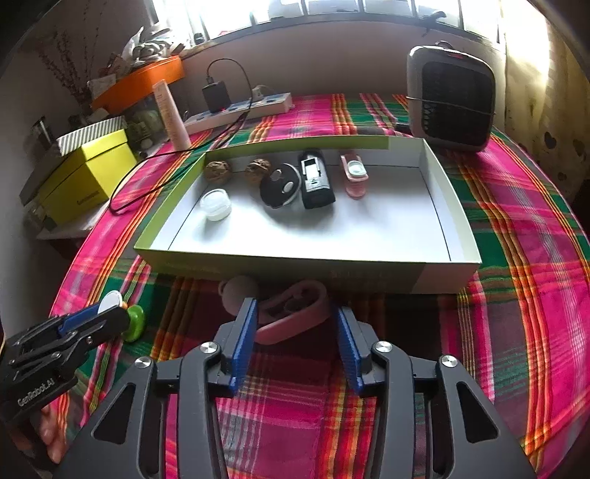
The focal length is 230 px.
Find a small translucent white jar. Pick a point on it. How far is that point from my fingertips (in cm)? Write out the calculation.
Where the fingertips would meet: at (295, 309), depth ≈ 12.9 cm
Small translucent white jar: at (216, 205), depth ≈ 19.1 cm
Ahead = object depth − fingertip depth = 19.1 − 12.9 = 6.2 cm
Right of the fingertips ≈ -7.0 cm
Down from the fingertips ≈ -7.4 cm
Straight-line distance = √(ahead² + right² + down²) = √(6.2² + (-7.0)² + (-7.4)²) = 11.9 cm
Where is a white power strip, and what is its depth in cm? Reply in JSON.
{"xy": [240, 109], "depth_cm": 37.9}
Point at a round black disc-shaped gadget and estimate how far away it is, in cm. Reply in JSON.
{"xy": [280, 186], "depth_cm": 18.9}
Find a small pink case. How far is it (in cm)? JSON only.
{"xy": [354, 177], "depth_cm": 17.6}
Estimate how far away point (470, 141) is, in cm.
19.2
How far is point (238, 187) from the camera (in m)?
0.229
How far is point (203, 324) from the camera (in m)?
0.142
